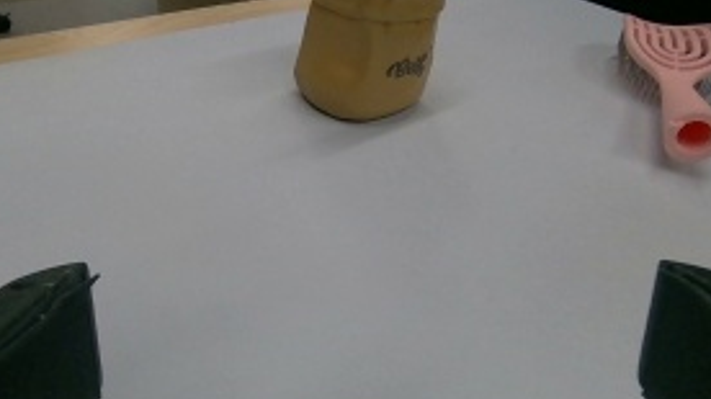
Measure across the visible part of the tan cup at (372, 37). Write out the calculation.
Physical size ≈ 7.3 cm
Edge pixels: (307, 23), (430, 51)
Size in the image = √((430 − 307)² + (51 − 23)²) = 126 px
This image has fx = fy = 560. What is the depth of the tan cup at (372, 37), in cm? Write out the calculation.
Distance from the camera = focal length × physical size ÷ size in the image = 560 × 7.3 ÷ 126 = 32.4 cm
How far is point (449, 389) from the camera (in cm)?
19.3
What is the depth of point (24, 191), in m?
0.26
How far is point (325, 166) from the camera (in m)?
0.30
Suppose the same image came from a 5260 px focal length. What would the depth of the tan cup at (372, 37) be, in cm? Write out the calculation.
Distance from the camera = focal length × physical size ÷ size in the image = 5260 × 7.3 ÷ 126 = 304.7 cm
